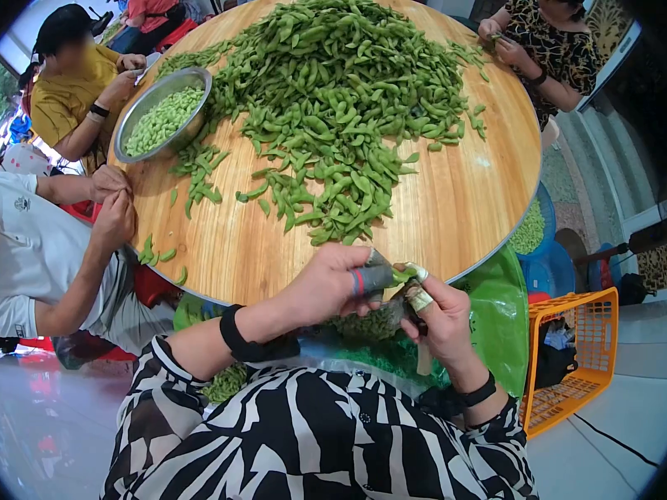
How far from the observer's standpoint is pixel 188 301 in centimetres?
49.2

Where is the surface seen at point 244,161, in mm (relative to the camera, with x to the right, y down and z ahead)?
(-152, -154, 406)

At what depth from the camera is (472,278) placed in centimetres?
50.4

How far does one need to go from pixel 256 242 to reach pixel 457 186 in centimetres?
34.0

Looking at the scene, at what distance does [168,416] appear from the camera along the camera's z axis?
165mm

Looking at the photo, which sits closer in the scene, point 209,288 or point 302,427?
point 302,427

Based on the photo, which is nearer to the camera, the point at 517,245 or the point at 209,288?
the point at 209,288

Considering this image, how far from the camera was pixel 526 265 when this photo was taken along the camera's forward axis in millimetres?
889

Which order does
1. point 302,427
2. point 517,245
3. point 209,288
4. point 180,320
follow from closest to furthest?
point 302,427
point 209,288
point 180,320
point 517,245

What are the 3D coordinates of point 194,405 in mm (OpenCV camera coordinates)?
(-149, 168, 208)

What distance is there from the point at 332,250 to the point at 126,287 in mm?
719

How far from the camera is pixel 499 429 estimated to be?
23.4 cm

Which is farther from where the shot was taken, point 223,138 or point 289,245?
point 223,138

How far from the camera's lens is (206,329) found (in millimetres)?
241

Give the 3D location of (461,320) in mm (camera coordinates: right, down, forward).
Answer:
(141, 77, 250)

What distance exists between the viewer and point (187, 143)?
398 mm

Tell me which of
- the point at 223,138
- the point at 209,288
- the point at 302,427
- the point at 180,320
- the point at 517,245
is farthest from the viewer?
the point at 517,245

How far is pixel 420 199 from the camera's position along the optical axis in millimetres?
383

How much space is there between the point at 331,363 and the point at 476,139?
1.559ft

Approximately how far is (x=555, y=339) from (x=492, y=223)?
1.563ft

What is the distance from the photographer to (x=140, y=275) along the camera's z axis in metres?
0.68

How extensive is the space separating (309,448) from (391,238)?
0.29m

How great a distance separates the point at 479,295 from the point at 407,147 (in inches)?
13.37
